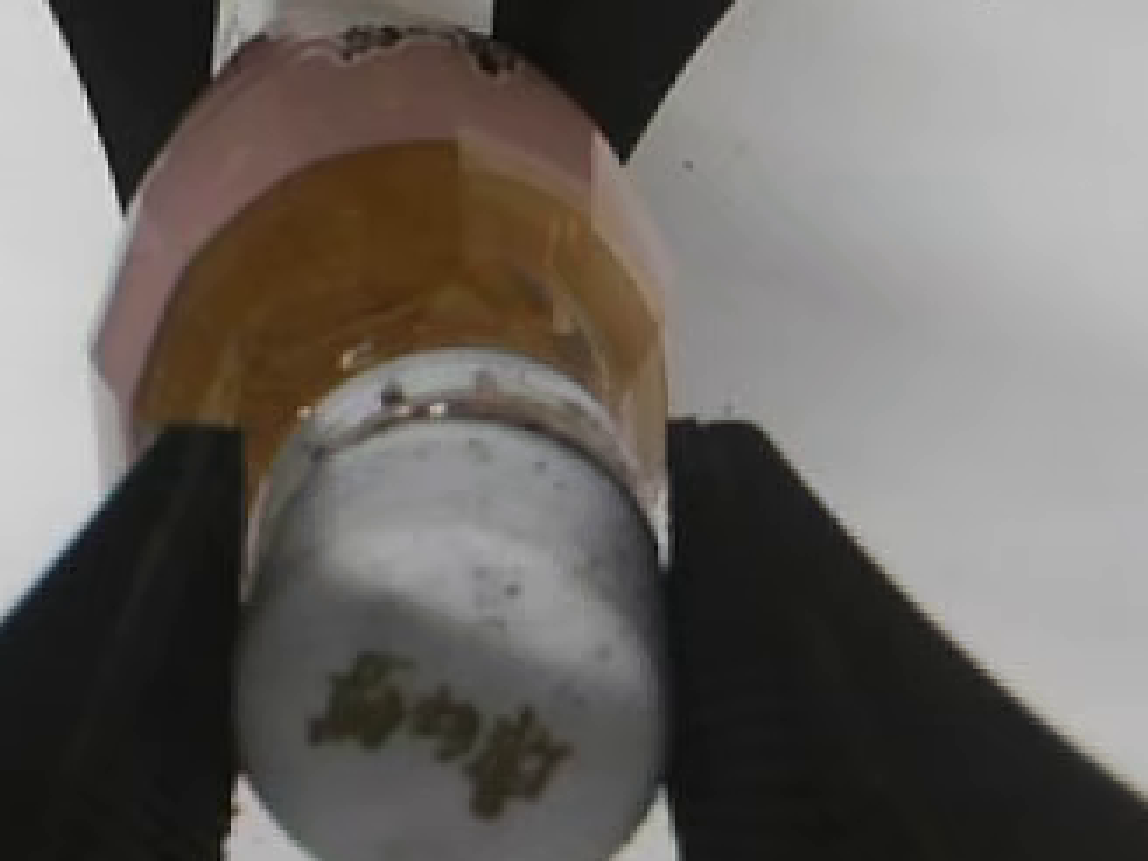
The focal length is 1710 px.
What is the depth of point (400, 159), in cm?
15.0
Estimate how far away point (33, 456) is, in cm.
32.5
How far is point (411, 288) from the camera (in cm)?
13.9
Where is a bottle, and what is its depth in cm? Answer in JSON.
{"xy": [386, 267], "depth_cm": 14.1}
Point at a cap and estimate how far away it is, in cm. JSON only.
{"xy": [449, 666], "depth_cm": 10.6}
